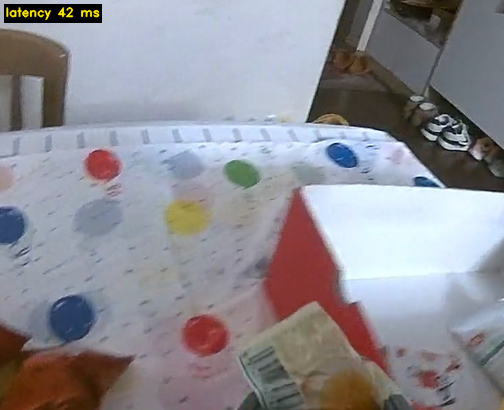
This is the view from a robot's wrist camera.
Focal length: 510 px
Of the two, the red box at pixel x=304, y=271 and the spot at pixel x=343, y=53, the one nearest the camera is the red box at pixel x=304, y=271.
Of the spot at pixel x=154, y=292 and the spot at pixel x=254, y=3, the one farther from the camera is the spot at pixel x=254, y=3.
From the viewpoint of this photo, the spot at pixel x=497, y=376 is 38.7 centimetres away.
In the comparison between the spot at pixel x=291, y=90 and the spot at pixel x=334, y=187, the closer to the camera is the spot at pixel x=334, y=187.
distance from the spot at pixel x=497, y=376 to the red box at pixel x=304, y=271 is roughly 20.1 centimetres
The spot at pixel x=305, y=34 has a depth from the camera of 132.8 centimetres.
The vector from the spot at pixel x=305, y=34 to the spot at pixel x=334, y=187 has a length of 104.6 centimetres.
